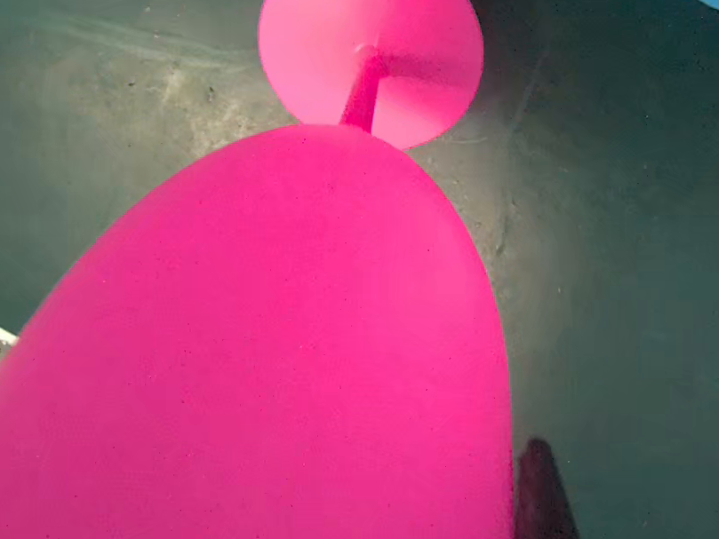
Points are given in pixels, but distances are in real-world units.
Prompt: Measure the straight-line distance from the spot at pixel x=165, y=15 to the spot at pixel x=669, y=473.
Response: 28.1 centimetres

Prompt: Does the gap between the lens and the spot at pixel x=669, y=473 exceed 11 centimetres? Write 1 for yes and 0 for no.
Response: 1

Prompt: Give me the range from the camera to the spot at pixel x=194, y=156.
Response: 25.6 centimetres

Prompt: Which one is less deep in the scene, the spot at pixel x=165, y=15 or the spot at pixel x=459, y=275?
Response: the spot at pixel x=459, y=275

Prompt: Guess how far the spot at pixel x=685, y=233 is from the lens.
Response: 22.6 centimetres

Prompt: How far off is the spot at pixel x=675, y=186 from whoever took this picture?
Response: 21.9 centimetres

